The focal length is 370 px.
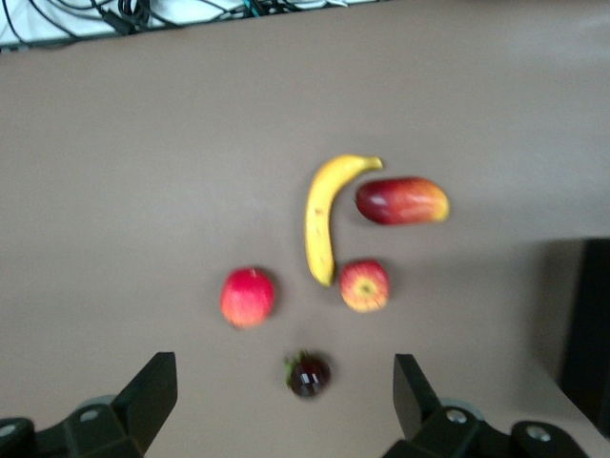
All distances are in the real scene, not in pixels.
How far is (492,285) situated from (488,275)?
0.02m

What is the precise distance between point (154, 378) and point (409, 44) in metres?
0.53

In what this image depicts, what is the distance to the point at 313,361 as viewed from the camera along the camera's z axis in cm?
52.3

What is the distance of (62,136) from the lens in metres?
0.57

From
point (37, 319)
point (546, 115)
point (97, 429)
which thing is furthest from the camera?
point (37, 319)

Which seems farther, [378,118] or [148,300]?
[148,300]

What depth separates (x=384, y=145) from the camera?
1.713ft

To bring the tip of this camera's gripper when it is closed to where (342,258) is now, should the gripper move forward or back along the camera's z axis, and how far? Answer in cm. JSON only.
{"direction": "forward", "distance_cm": 37.6}

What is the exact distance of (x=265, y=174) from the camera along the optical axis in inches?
21.30

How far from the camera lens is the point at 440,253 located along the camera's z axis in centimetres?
52.7

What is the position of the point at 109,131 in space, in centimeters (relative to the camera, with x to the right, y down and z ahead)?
(-30.3, -15.5, 55.9)

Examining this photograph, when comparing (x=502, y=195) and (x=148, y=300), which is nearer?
(x=502, y=195)

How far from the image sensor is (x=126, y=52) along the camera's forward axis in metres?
0.55

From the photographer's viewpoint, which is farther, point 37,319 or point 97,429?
point 37,319

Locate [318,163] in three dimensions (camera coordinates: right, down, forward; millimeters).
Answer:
(16, -100, 533)

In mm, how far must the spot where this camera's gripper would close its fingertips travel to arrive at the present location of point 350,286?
317

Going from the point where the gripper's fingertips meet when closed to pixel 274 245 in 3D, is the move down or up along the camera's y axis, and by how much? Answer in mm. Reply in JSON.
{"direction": "up", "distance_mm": 44}

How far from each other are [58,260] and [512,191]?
0.69m

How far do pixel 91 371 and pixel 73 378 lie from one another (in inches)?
1.29

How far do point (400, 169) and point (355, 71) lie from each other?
152mm

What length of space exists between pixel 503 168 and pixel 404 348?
292 mm

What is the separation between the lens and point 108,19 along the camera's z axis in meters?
0.54

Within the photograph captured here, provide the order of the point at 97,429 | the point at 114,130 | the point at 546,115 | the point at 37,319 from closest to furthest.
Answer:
the point at 97,429, the point at 546,115, the point at 114,130, the point at 37,319

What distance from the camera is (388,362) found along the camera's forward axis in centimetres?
54.6

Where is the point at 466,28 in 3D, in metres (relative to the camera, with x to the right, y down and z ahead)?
(0.217, -0.280, 0.500)

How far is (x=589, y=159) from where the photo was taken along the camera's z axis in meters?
0.50

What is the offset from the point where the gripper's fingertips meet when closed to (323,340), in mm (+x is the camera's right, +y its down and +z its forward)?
(34, 98, 389)
